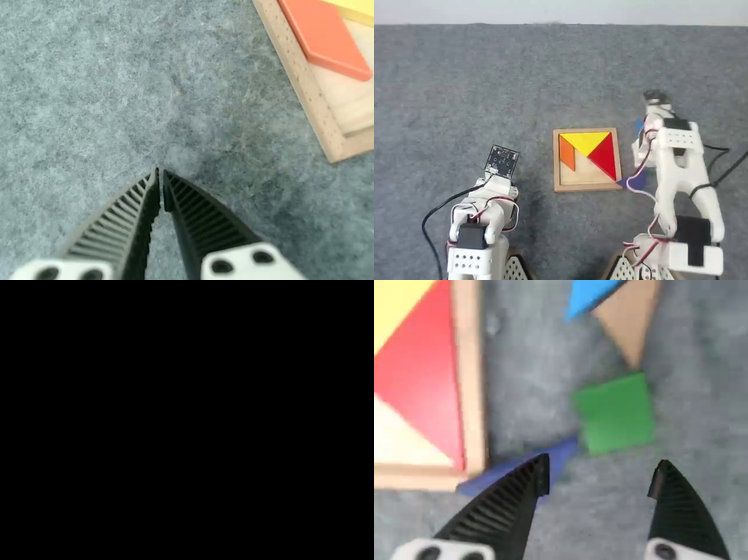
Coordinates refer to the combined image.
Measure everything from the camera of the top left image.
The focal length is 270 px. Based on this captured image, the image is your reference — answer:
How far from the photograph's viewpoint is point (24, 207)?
0.141 metres

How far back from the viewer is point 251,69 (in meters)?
0.143

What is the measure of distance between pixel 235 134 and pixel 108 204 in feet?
0.238

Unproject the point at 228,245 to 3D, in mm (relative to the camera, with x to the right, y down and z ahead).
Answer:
(14, 33, 81)

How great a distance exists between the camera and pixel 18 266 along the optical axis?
0.134 m

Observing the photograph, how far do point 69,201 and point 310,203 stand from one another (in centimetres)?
12.1

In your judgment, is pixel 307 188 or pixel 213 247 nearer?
pixel 213 247

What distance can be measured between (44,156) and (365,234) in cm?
16.6

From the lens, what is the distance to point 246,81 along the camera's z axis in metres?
0.142

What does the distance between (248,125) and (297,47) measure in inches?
1.86

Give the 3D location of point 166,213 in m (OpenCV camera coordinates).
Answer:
(-0.007, 0.038, 0.132)

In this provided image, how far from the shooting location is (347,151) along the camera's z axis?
0.123 metres

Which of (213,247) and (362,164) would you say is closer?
(213,247)

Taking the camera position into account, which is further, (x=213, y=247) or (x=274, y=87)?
(x=274, y=87)

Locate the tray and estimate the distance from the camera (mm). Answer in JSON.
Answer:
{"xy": [303, 87], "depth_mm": 134}

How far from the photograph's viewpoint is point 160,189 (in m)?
0.135

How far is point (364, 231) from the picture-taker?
0.123 m

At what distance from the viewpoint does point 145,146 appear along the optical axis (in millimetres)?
142
